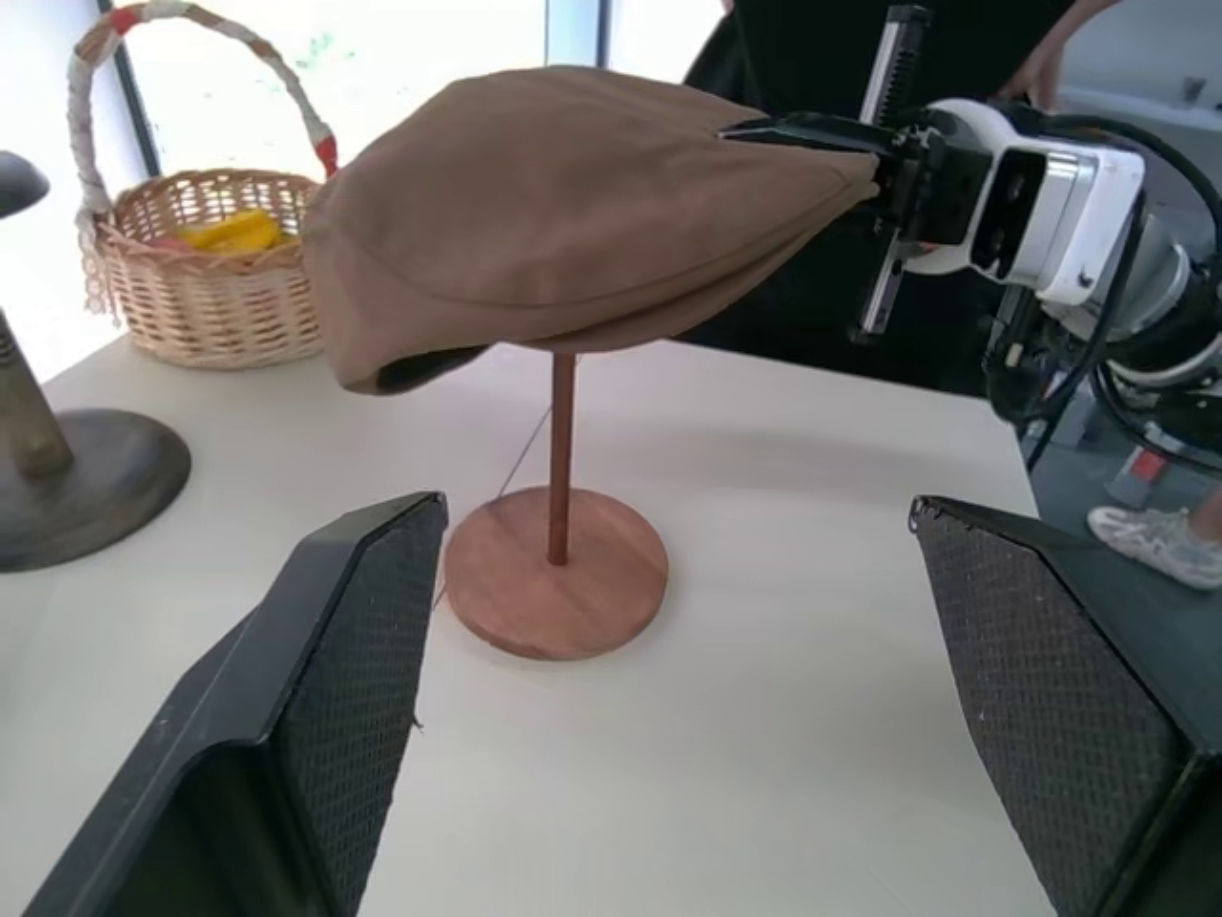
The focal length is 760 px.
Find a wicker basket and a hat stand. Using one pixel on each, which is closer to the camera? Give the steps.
Wicker basket: at (197, 306), depth ≈ 56.1 cm
Hat stand: at (558, 568), depth ≈ 44.9 cm
Compare the depths: 44.9 < 56.1
Closer: hat stand
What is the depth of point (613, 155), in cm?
27.0
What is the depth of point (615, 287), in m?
0.264
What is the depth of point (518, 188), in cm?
27.5
